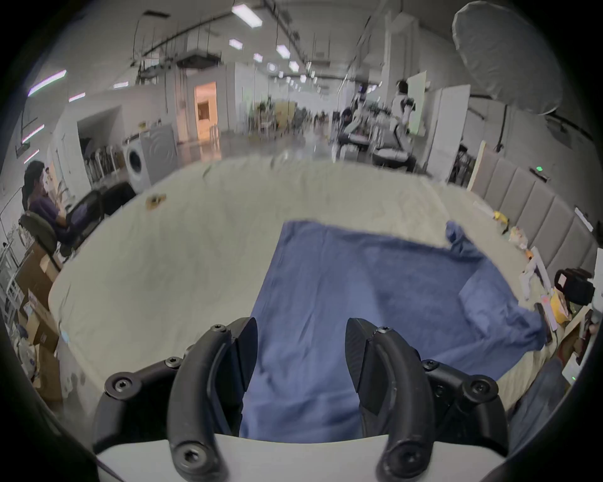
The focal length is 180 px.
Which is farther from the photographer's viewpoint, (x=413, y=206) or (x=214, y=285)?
(x=413, y=206)

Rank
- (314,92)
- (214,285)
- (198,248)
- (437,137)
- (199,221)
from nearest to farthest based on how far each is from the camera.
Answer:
1. (214,285)
2. (198,248)
3. (199,221)
4. (437,137)
5. (314,92)

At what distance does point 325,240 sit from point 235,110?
7016 millimetres

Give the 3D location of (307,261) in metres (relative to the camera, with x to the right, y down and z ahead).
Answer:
(0.011, 0.037, 0.339)

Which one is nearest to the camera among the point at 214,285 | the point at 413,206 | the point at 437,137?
the point at 214,285

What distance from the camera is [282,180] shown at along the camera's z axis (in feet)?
2.162

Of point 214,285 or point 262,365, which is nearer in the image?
point 262,365

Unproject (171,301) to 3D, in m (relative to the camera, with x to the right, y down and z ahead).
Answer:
(-0.231, 0.106, 0.252)

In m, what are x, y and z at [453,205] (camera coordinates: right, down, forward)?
(0.707, -0.169, 0.622)

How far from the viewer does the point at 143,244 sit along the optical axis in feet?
1.188

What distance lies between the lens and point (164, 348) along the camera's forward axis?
186mm

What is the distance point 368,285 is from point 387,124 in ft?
10.547

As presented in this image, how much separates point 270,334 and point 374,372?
0.647ft

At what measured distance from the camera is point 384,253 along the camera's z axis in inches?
14.34

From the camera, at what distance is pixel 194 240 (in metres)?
0.381

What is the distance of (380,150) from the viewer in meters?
2.451

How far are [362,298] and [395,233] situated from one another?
0.243 m

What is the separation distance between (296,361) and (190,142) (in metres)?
7.569

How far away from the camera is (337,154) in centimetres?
322.6

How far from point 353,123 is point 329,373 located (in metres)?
4.248

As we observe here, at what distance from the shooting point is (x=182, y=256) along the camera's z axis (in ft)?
1.108

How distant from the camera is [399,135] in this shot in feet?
7.226

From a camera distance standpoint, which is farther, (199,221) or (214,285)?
(199,221)
